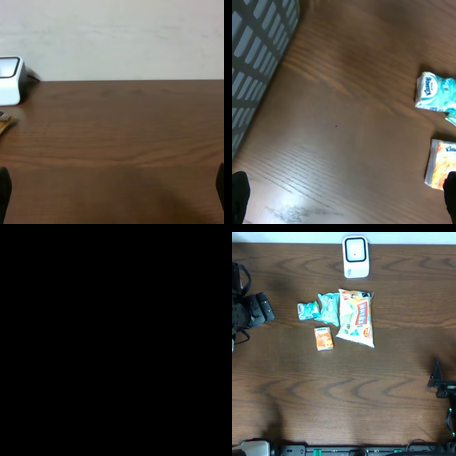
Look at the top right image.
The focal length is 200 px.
Q1. The orange pack at pixel 447,163 is on the left or the right of the end effector?
A1. right

Q2. The small teal Kleenex pack at pixel 436,93 is on the left or the right of the end effector?
A2. right

Q3. Measured only along the gripper's pointing direction, how far away from the fingertips is the orange pack at pixel 447,163? Use centimeters. Number only.
A3. 17

